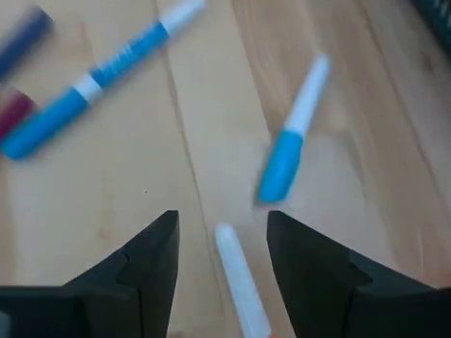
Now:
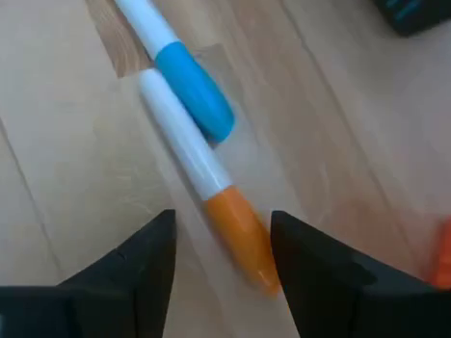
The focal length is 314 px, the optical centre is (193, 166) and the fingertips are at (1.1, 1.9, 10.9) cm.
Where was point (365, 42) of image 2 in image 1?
out of view
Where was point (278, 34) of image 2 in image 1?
[394, 125]
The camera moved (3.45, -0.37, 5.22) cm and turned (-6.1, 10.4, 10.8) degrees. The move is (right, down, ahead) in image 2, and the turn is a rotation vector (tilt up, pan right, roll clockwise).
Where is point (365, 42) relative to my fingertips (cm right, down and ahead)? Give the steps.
In image 1: out of view, so can't triangulate
Depth ≈ 13.4 cm
Right of the camera ≈ 7.5 cm
Down from the camera ≈ -5.4 cm
Offset = (right, down, depth) − fingertips = (7.5, -5.4, 13.4) − (1.1, 1.9, 10.9) = (6.4, -7.3, 2.5) cm
Between the fingers? no
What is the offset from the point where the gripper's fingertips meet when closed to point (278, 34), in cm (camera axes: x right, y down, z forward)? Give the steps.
In image 1: (394, 125)
Lens distortion: small, but there's too little parallax to triangulate reliably
Depth ≈ 12.9 cm
Right of the camera = (x − centre x) × depth ÷ focal length = (278 − 193) × 12.9 ÷ 314 = 3.5 cm
Down from the camera = (y − centre y) × depth ÷ focal length = (34 − 166) × 12.9 ÷ 314 = -5.4 cm
Offset = (right, down, depth) − fingertips = (3.5, -5.4, 12.9) − (1.1, 1.9, 10.9) = (2.4, -7.3, 2.0) cm
Between the fingers? no
